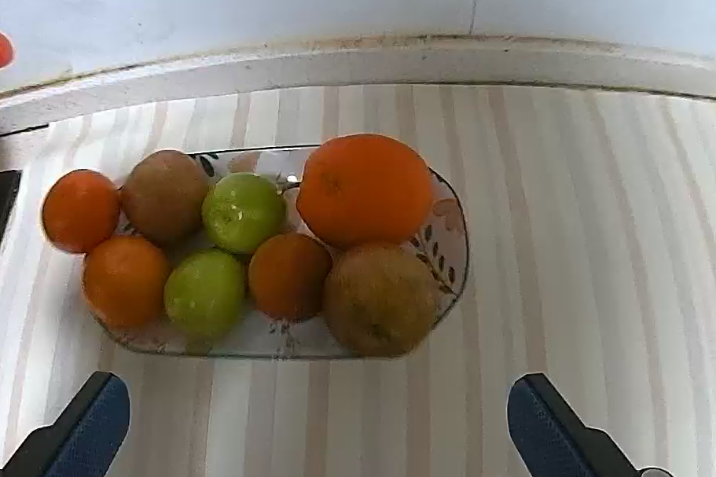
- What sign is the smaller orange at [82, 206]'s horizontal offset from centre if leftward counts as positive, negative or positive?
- Positive
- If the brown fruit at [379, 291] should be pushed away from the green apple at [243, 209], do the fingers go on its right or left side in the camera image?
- Left
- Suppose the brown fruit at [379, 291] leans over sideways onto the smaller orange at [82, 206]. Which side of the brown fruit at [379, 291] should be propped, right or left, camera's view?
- Left
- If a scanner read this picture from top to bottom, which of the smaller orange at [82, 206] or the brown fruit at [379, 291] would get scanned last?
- The brown fruit
